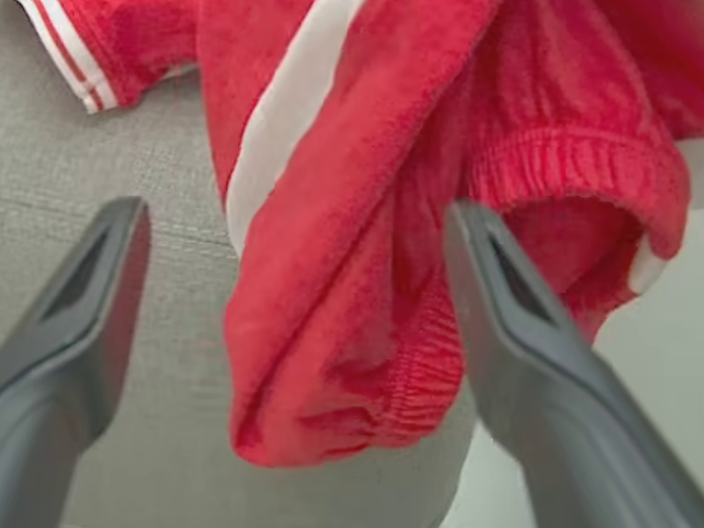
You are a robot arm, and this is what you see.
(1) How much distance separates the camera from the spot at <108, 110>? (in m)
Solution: That's 0.334 m.
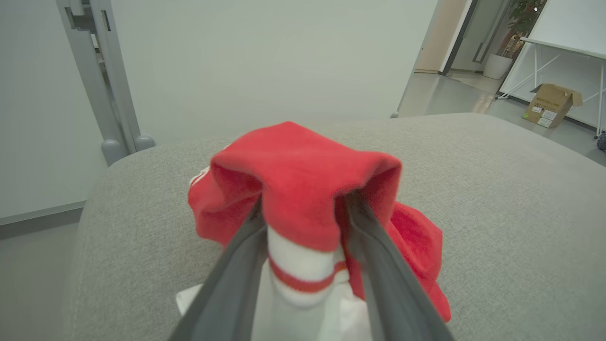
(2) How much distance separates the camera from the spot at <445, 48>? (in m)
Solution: That's 2.996 m.
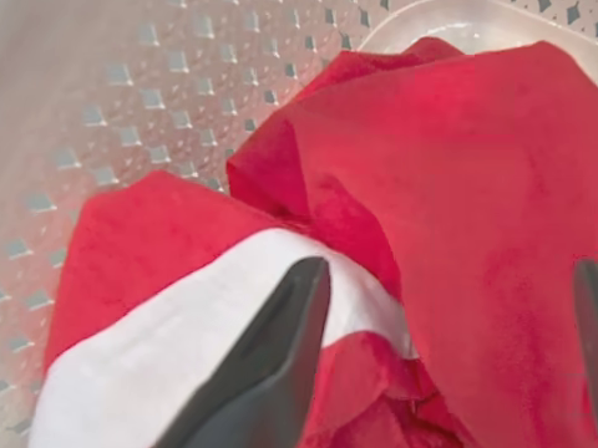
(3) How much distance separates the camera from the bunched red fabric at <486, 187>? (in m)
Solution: That's 0.150 m.
